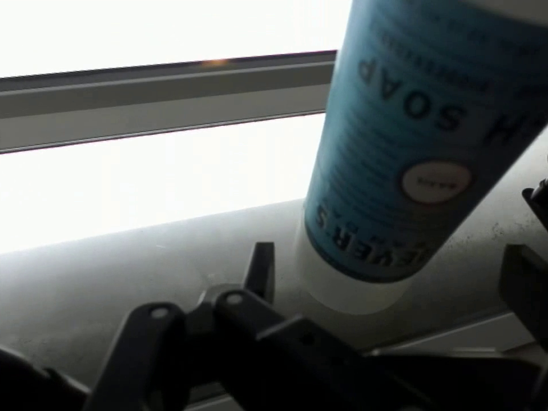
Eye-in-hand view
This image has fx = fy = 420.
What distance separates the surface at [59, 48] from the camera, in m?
about 0.423 meters
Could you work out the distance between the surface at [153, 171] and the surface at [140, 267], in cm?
about 10.7 centimeters
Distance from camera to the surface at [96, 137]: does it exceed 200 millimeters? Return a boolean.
true
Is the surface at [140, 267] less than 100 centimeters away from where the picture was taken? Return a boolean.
true
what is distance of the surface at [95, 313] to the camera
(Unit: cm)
about 45.2 centimeters
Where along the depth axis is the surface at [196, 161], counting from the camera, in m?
about 0.489 meters
